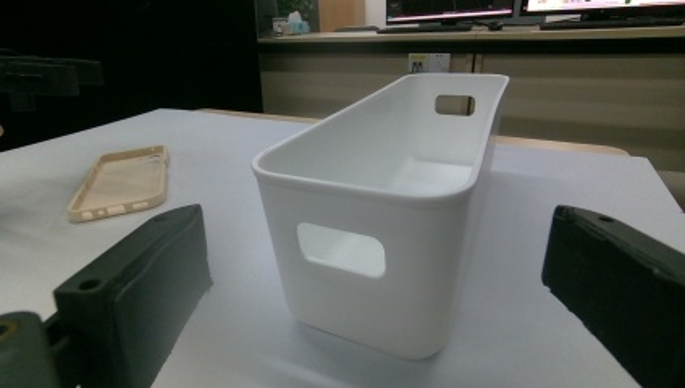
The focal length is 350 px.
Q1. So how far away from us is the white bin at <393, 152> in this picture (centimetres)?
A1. Looks like 34.4 cm.

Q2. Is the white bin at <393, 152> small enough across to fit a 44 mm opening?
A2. No

